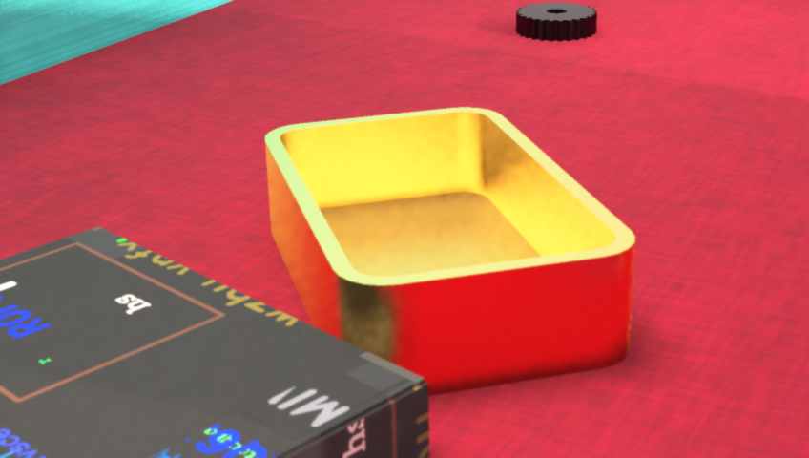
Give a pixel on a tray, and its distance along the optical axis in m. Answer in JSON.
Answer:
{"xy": [443, 220], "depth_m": 0.399}

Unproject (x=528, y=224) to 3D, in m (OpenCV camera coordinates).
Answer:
(0.037, -0.001, 0.380)

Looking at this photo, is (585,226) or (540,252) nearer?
(585,226)

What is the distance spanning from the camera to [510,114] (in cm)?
50.4

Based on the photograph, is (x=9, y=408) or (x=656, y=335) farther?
(x=656, y=335)

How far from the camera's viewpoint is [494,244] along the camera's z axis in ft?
1.25

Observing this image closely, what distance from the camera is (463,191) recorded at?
421mm

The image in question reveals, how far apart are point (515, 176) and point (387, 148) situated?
0.05 metres

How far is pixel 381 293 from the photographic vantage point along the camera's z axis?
29.4 cm

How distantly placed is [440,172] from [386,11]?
268 millimetres

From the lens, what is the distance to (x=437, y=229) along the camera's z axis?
1.288ft

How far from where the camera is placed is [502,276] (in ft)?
0.98

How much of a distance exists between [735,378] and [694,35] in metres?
0.33

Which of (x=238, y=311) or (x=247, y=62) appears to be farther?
(x=247, y=62)

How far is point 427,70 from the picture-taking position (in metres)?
0.56

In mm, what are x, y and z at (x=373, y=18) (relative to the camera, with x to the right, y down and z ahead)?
(-16, -106, 655)

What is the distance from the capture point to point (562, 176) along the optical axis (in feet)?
1.17

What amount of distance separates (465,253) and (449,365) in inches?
2.96
